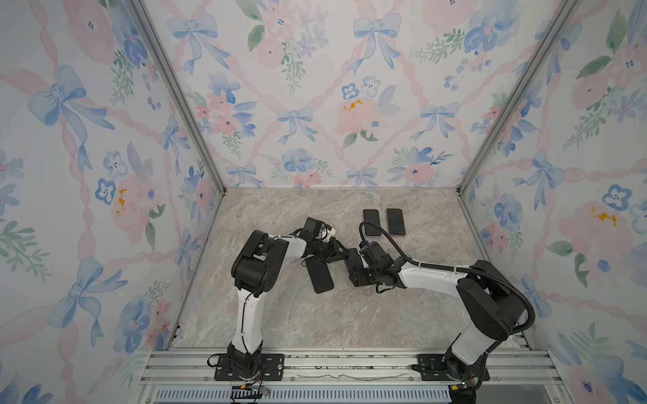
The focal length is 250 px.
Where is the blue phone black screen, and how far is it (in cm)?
(371, 217), 112.2 cm
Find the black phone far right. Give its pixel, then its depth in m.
(396, 227), 1.086 m
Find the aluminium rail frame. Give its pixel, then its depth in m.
(538, 367), 0.775 m
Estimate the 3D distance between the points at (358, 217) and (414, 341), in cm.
52.9
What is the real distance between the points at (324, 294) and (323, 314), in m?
0.070
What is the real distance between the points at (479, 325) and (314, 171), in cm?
89.1
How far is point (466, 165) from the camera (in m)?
1.166
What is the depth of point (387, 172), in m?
1.207
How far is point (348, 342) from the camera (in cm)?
80.5
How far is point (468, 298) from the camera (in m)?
0.480
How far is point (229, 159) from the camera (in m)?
1.135
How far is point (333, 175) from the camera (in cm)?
121.9
